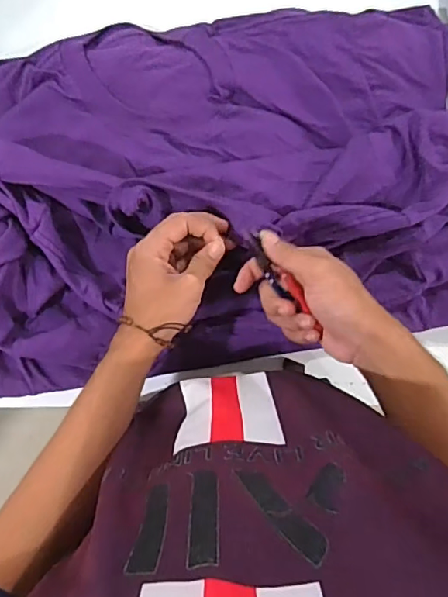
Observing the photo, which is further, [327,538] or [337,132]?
[337,132]

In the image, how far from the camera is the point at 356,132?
549mm

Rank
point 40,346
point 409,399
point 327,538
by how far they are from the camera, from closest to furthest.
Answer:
point 327,538, point 409,399, point 40,346

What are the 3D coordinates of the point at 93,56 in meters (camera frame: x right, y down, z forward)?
(-0.136, -0.250, 0.528)

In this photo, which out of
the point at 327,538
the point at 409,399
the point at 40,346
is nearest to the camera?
the point at 327,538

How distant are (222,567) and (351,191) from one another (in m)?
0.392

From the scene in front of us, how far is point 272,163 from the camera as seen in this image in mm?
553

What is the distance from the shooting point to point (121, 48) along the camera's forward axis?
1.748ft

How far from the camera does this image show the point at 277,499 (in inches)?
11.34

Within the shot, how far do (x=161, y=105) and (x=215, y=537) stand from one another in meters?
0.439

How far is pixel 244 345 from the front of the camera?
55.0cm

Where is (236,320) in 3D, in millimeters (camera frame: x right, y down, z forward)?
(11, 23, 546)

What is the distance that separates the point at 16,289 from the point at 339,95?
388mm

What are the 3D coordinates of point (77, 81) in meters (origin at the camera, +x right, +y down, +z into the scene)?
(-0.152, -0.225, 0.527)

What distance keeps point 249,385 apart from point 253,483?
0.147 metres

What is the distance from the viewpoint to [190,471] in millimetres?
317

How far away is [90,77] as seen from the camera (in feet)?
1.736

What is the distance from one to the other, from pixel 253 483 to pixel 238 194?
319 mm

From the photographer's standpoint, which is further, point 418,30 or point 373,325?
point 418,30

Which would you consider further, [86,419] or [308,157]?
[308,157]

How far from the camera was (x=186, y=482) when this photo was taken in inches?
12.10

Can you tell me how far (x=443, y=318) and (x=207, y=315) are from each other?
0.253 metres

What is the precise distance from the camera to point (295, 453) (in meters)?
0.334
